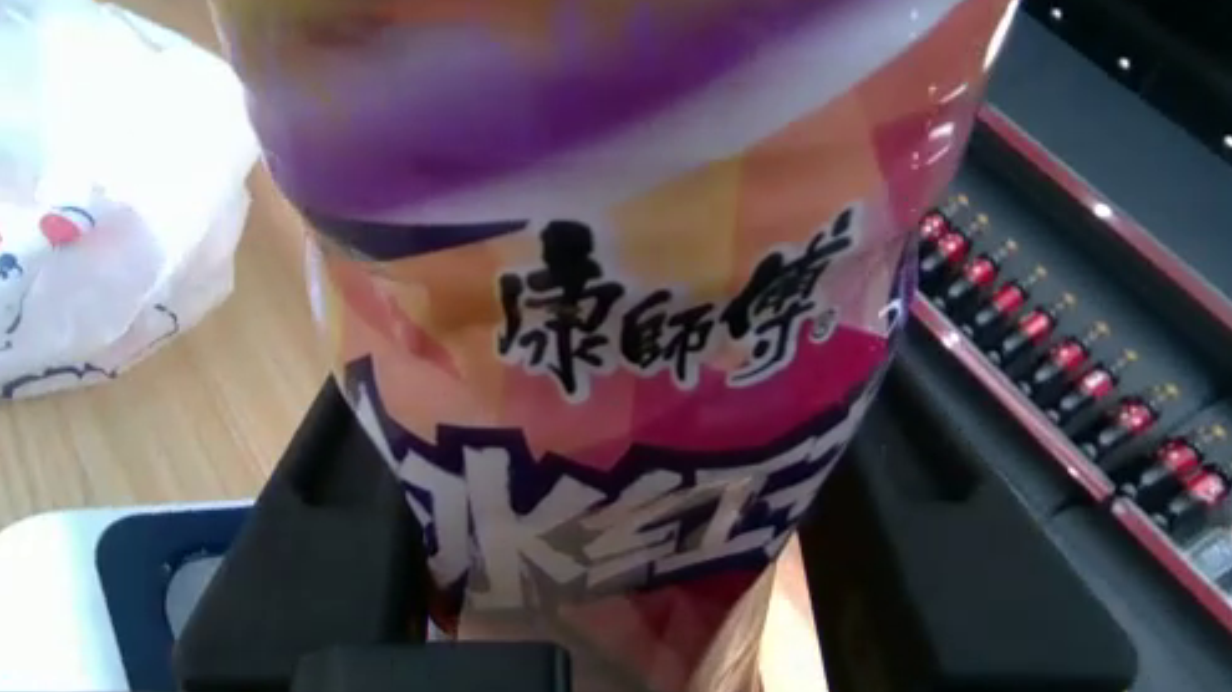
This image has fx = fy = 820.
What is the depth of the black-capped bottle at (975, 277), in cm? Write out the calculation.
Actual span ≈ 22.2 cm
Edges: (942, 310), (1014, 242)
Span in pixels = √((1014 - 942)² + (310 - 242)²) = 99 px
Distance = focal length × actual span / span in pixels = 820 × 22.2 / 99 = 183.9 cm
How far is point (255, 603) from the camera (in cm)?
7.1
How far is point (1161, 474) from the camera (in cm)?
162.3
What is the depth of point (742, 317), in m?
0.06
